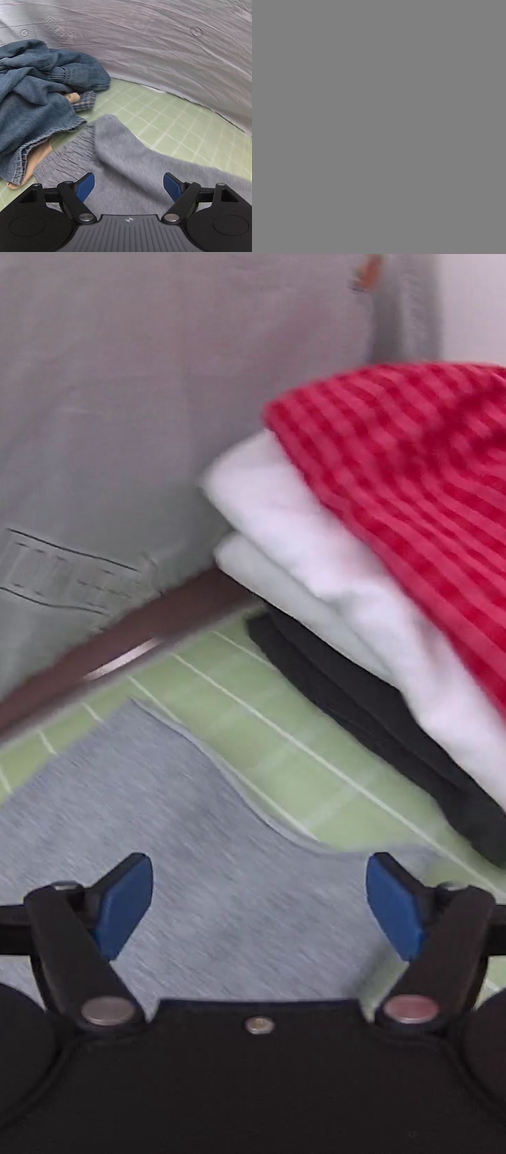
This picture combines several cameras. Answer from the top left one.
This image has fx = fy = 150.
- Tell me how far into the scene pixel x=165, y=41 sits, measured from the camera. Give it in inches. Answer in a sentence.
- Along the camera's viewing axis, pixel x=165, y=41 is 12.5 inches out.
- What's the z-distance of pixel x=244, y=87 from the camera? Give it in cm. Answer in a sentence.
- Looking through the camera, pixel x=244, y=87 is about 25.9 centimetres away.
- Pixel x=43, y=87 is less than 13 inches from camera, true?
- Yes
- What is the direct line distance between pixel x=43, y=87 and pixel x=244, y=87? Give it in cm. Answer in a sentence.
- The 3D distance between pixel x=43, y=87 and pixel x=244, y=87 comes to 44.2 centimetres.
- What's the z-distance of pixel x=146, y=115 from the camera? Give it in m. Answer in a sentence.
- From the lens, pixel x=146, y=115 is about 0.320 metres away.
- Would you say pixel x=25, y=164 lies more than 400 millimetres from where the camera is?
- No
